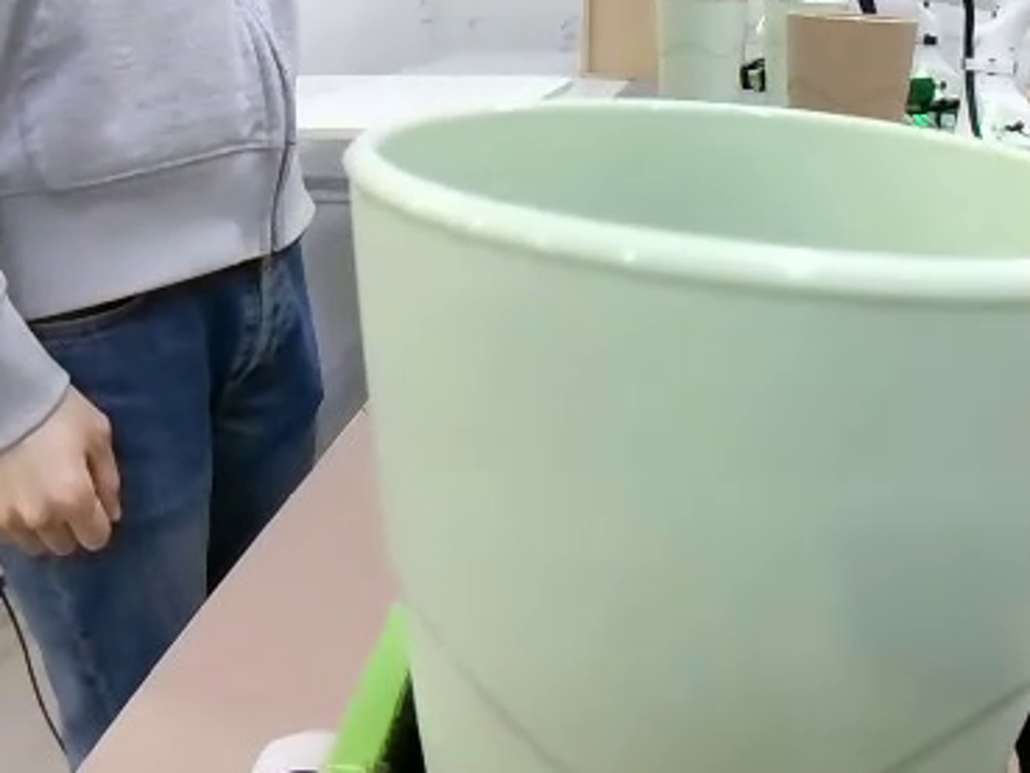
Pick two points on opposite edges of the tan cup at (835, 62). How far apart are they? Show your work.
True span: about 7.8 cm
Opposite edges: (789, 57), (908, 72)
Apparent span = sqrt((908 - 789)^2 + (72 - 57)^2) = 120 px
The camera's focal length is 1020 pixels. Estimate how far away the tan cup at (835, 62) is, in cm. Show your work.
Distance = focal length * true span / apparent span = 1020 * 7.8 / 120 = 66.3 cm
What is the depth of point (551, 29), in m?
3.634
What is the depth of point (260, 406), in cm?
71.6
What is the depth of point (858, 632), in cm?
6.9
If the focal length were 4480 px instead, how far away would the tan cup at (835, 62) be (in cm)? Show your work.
Distance = focal length * true span / apparent span = 4480 * 7.8 / 120 = 291.2 cm
